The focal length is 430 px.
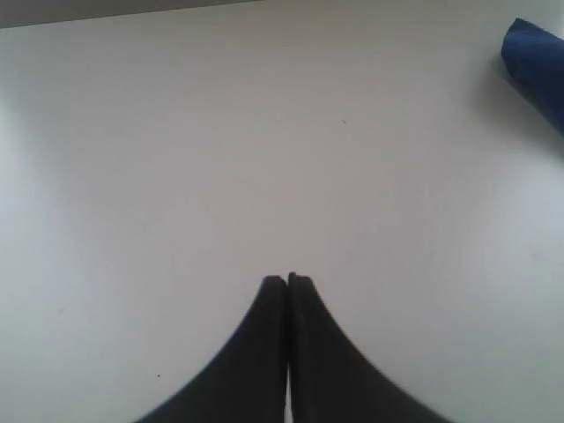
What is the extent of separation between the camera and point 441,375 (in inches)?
9.23

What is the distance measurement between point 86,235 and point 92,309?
7.0 cm

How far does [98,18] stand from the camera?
66.6cm

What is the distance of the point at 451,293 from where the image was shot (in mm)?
272

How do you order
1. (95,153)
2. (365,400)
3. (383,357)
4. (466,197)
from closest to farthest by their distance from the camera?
(365,400) < (383,357) < (466,197) < (95,153)

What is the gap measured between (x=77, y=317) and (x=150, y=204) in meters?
0.10

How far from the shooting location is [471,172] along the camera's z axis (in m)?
0.36

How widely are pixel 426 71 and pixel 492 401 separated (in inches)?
14.17

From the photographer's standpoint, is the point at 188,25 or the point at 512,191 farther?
the point at 188,25

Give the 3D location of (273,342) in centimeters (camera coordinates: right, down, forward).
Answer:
(-0.1, 2.9, 8.3)

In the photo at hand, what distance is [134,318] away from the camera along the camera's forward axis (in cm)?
27.1

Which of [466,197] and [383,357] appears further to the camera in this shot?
[466,197]

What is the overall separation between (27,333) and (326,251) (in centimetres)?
19.5

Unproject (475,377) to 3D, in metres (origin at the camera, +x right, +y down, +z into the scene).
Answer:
(0.103, 0.098, 0.232)

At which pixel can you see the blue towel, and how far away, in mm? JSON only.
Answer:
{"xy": [537, 66], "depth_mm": 411}

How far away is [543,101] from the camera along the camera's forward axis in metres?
0.40

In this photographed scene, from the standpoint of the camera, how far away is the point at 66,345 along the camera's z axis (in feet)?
0.85

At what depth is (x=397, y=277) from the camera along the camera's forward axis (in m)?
0.28
